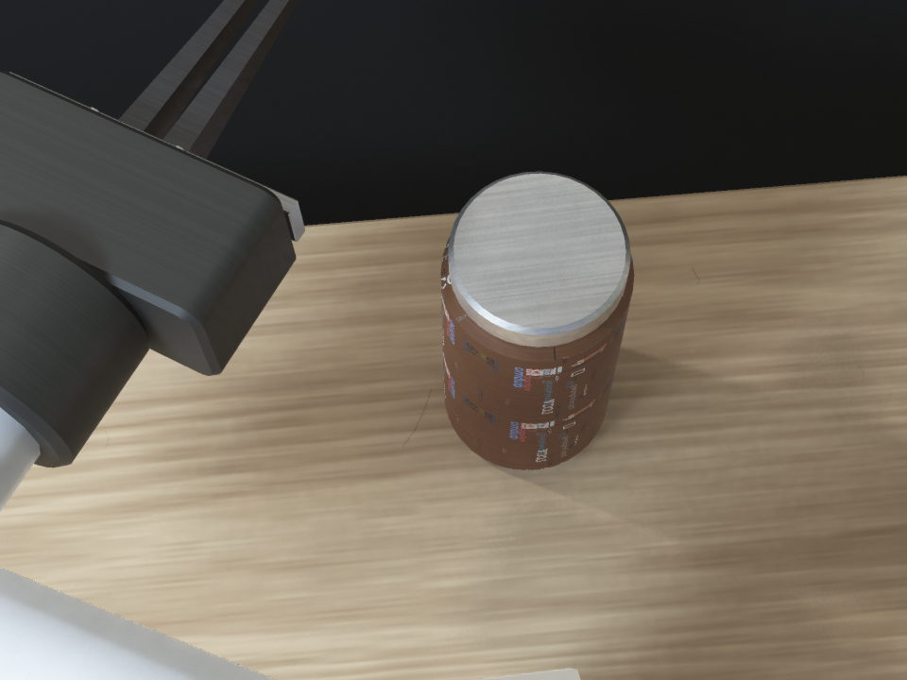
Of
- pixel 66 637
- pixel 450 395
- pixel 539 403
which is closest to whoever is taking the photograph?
pixel 66 637

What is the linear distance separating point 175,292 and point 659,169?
24.90 inches

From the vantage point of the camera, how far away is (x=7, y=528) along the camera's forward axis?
0.76 m

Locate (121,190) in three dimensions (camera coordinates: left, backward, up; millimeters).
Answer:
(107, -551, 48)

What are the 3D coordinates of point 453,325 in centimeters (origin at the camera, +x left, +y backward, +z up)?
(0.0, -66.2, 0.6)

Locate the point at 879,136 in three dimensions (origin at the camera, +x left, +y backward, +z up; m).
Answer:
(-0.275, -1.103, 0.131)

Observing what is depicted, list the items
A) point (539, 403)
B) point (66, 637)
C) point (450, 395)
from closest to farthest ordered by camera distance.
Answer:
1. point (66, 637)
2. point (539, 403)
3. point (450, 395)

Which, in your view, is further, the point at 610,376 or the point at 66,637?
the point at 610,376

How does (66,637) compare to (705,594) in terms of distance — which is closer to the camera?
(66,637)

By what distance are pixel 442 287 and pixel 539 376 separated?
0.05 metres

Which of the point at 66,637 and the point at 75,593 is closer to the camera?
the point at 66,637

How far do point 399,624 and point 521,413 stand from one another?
0.12 meters

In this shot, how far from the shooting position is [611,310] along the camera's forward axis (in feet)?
2.11

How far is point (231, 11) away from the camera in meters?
0.60

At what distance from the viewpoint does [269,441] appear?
774 mm

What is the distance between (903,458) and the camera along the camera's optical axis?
0.77 metres

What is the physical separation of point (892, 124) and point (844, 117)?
0.120 feet

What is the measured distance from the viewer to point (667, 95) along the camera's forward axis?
103.2cm

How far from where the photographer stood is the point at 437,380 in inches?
30.94

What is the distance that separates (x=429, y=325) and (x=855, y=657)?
241mm

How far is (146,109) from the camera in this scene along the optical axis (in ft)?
1.92

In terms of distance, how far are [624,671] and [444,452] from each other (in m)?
0.13

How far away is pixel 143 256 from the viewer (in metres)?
0.54
